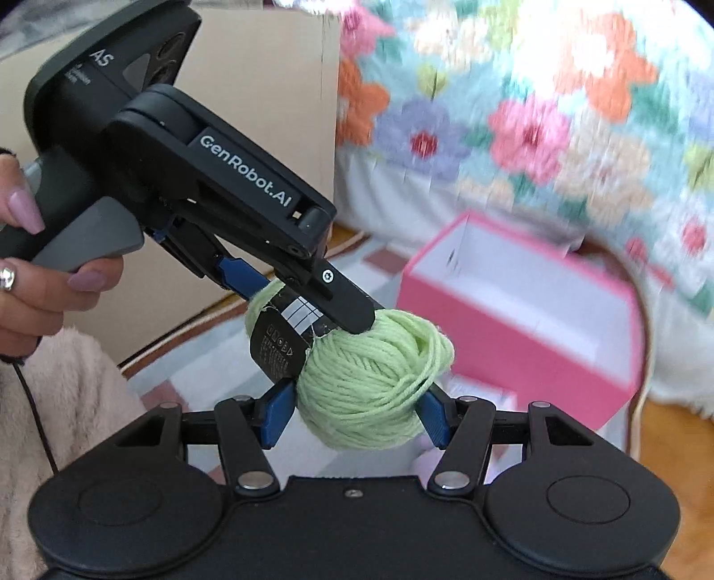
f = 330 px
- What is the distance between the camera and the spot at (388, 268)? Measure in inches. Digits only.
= 21.1
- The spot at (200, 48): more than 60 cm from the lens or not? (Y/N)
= N
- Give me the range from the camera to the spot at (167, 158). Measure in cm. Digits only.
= 7.0
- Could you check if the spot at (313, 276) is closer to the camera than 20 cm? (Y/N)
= Y
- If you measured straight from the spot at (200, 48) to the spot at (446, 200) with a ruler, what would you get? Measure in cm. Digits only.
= 44.7
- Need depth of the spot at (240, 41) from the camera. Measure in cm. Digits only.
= 27.3
